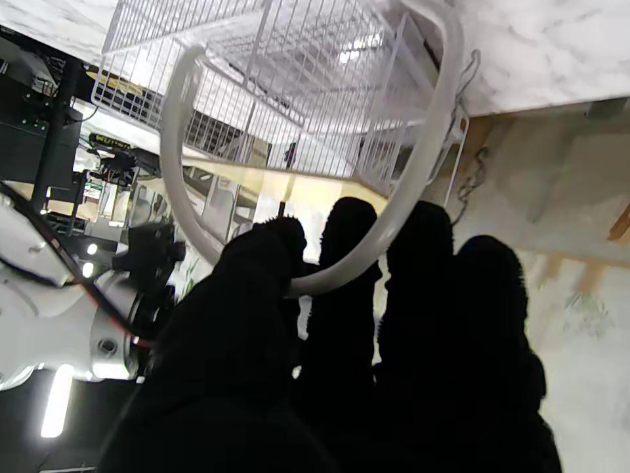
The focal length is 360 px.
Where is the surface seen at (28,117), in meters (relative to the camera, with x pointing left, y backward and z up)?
(0.885, -1.132, 0.367)

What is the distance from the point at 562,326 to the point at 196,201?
1987 millimetres

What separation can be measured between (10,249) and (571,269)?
0.70 m

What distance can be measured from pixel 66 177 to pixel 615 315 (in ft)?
5.29

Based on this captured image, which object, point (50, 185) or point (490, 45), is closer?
point (490, 45)

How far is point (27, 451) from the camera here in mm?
3074

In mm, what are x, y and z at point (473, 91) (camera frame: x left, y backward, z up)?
(-213, -483, 193)

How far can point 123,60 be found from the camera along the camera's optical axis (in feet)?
2.49

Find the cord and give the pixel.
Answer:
(415, 171)

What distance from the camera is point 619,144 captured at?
61.0 centimetres

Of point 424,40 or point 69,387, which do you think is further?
point 69,387

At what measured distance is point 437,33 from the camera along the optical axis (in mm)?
393

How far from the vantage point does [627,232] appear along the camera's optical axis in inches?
21.15

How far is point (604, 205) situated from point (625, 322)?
19.7 cm

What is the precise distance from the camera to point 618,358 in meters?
0.48

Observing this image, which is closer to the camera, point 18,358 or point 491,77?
point 18,358

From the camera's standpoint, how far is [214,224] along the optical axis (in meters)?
1.89

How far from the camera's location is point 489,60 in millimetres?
408
